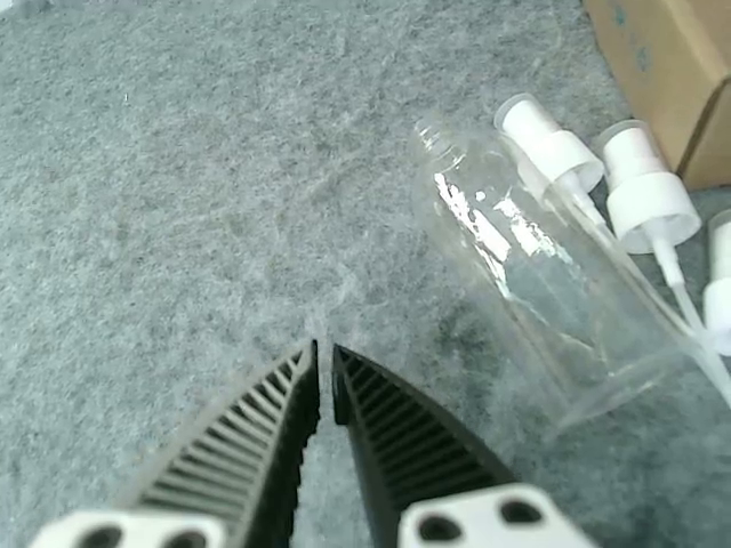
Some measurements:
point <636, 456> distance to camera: 14.7 cm
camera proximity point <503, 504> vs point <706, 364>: point <503, 504>
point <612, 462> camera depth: 14.8 cm
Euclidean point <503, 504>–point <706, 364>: 10.8 cm
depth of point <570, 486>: 14.8 cm
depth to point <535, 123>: 18.6 cm
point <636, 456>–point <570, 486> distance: 2.0 cm
